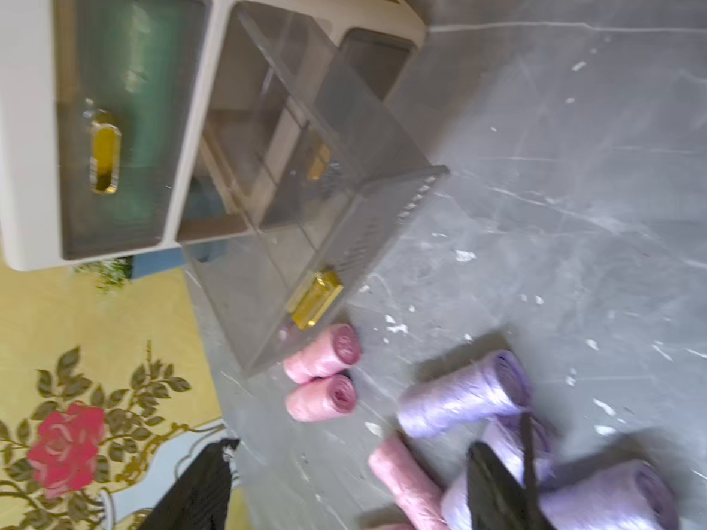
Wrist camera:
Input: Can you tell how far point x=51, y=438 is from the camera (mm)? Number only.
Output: 652
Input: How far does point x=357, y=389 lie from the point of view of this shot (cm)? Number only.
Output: 42.8
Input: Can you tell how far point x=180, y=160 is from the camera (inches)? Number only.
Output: 9.9
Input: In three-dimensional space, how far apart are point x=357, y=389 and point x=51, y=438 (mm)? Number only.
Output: 559
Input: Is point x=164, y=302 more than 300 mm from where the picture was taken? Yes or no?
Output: yes
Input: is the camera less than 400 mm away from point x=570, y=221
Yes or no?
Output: yes
